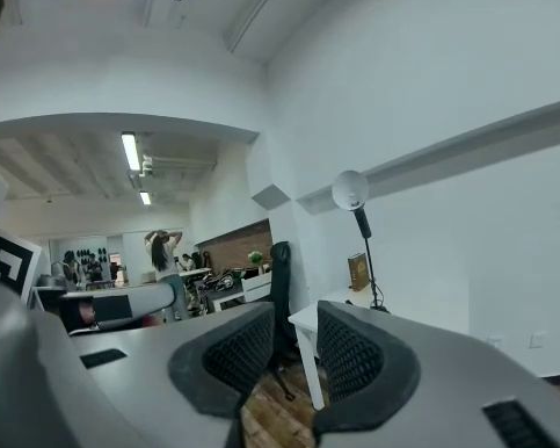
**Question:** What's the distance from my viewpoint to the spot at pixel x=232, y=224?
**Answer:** The camera is 2.74 meters from the spot at pixel x=232, y=224.

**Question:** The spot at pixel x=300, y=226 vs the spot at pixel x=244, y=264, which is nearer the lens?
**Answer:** Looks like the spot at pixel x=300, y=226.

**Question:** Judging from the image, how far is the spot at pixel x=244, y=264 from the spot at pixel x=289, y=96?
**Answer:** Approximately 2.43 meters.

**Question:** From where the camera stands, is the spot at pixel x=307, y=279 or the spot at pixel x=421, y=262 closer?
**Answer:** Closer: the spot at pixel x=421, y=262

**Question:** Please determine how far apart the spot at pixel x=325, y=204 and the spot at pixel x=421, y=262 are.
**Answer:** Just about 0.81 meters.

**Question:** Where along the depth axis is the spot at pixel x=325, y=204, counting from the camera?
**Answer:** It's about 1.36 meters away.

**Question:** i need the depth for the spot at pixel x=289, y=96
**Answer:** Somewhere near 1.35 meters.

